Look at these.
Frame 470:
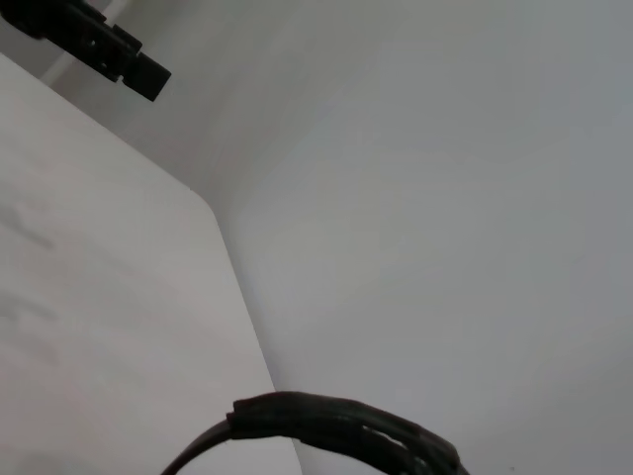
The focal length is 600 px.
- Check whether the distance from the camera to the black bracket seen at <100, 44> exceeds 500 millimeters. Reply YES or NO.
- NO
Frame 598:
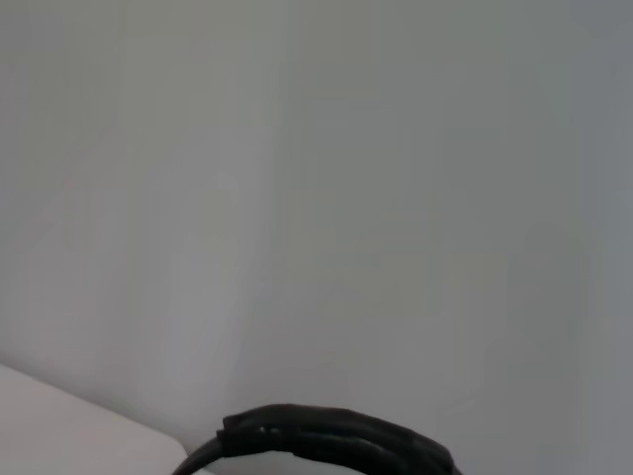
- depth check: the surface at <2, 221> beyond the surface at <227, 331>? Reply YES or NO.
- YES
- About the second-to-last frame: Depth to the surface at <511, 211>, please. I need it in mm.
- 505 millimeters
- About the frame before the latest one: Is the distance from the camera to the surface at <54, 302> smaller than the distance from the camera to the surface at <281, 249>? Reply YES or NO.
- YES
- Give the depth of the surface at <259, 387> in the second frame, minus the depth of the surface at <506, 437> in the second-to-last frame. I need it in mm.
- 84 millimeters
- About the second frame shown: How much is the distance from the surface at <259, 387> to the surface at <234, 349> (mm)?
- 39 millimeters
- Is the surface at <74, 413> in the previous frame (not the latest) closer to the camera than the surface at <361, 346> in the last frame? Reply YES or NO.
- YES
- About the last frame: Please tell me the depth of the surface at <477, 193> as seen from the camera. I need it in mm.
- 410 millimeters
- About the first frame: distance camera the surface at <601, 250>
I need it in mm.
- 446 millimeters
